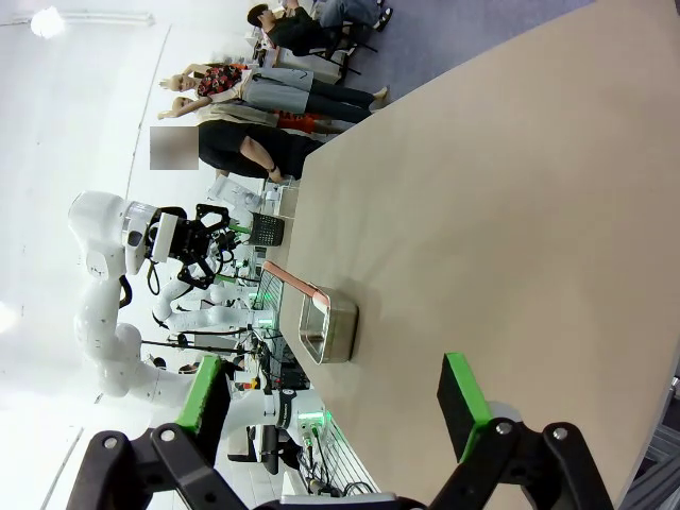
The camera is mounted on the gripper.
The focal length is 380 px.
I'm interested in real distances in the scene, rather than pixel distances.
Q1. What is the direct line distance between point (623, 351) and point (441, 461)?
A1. 0.247 m

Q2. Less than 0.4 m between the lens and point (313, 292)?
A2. no

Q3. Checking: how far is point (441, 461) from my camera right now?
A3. 0.381 m

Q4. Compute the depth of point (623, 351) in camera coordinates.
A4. 0.213 m

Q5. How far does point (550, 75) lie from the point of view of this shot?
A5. 0.298 m

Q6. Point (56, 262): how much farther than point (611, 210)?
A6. 3.497 m

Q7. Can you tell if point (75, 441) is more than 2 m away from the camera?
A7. yes

